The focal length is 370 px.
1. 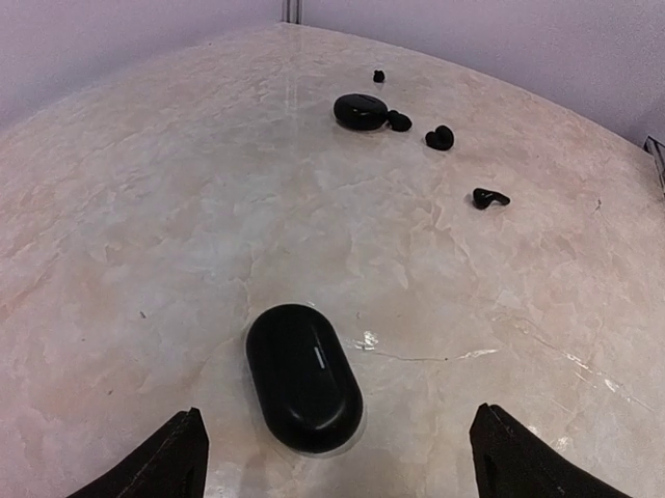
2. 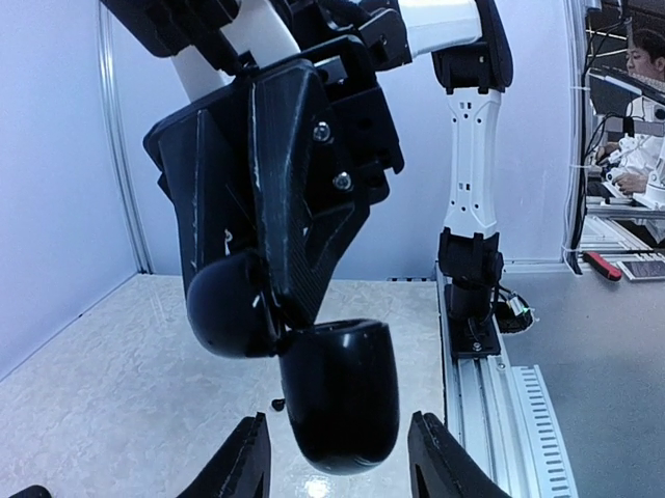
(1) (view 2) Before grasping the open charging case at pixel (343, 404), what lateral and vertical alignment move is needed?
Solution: Move 1 mm right and 27 mm up.
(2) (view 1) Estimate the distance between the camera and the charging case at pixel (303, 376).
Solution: Looks like 136 mm.
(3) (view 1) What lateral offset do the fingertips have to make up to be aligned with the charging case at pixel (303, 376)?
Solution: Looks like 12 mm left.
